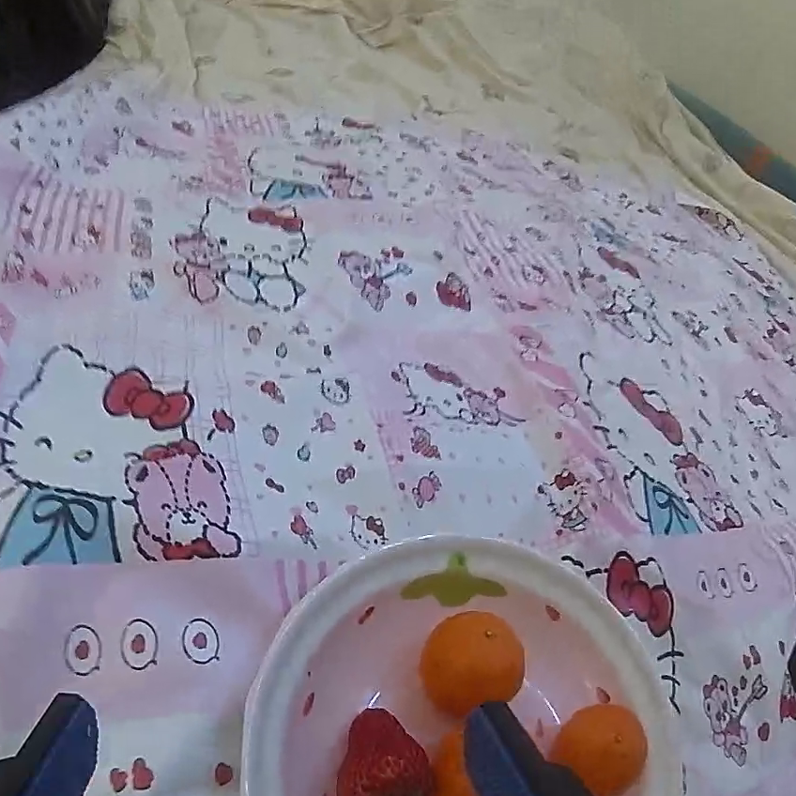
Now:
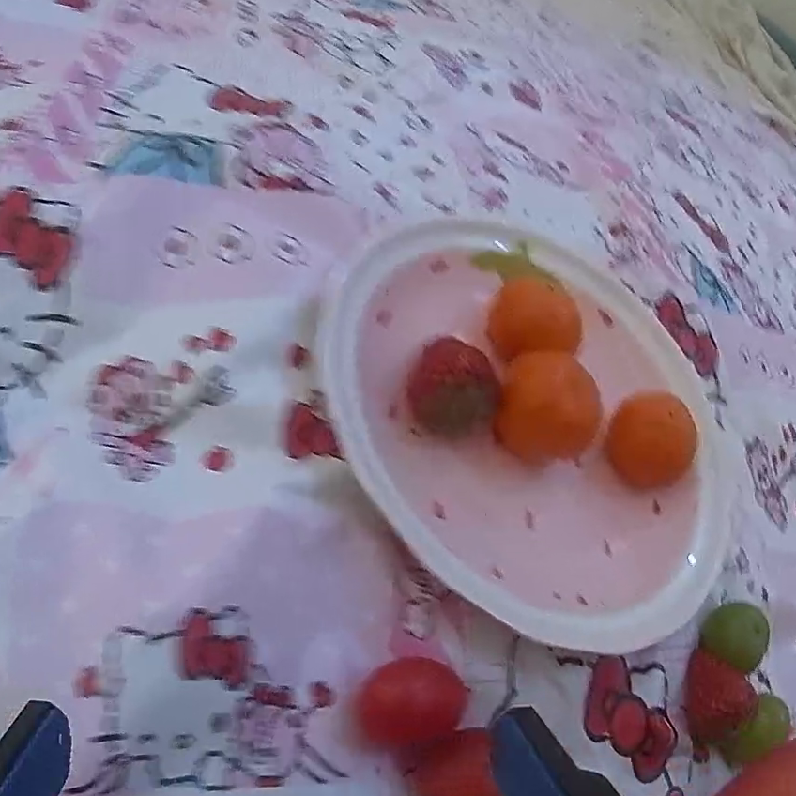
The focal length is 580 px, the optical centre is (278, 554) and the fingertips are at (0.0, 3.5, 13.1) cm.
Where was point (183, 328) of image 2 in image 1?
[103, 756]
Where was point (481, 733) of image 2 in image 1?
out of view
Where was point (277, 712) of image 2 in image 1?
out of view
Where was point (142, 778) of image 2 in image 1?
out of view
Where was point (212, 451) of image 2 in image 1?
out of view
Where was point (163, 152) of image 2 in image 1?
[53, 521]
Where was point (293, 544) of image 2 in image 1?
out of view
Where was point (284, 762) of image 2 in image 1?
out of view
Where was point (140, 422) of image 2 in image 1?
out of view
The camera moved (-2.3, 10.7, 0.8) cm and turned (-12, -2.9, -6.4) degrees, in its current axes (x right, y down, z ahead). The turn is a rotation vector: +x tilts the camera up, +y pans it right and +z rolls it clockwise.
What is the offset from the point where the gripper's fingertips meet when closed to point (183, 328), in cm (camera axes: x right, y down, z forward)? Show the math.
In image 1: (103, 756)
Lens distortion: too large to triangulate
Depth by eye ≈ 19.8 cm
Right of the camera ≈ -3.5 cm
Down from the camera ≈ -8.2 cm
Offset = (right, down, depth) − fingertips = (-3.5, -8.2, 19.8) − (0.0, 3.5, 13.1) = (-3.5, -11.7, 6.7) cm
Would closing now pinch that exact spot? no
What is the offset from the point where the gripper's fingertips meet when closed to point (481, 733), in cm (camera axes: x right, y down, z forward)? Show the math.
In image 1: out of view, so can't triangulate
Depth by eye ≈ 16.6 cm
Right of the camera ≈ 6.3 cm
Down from the camera ≈ 5.6 cm
Offset = (right, down, depth) − fingertips = (6.3, 5.6, 16.6) − (0.0, 3.5, 13.1) = (6.3, 2.1, 3.5) cm
Would closing now pinch that exact spot? no
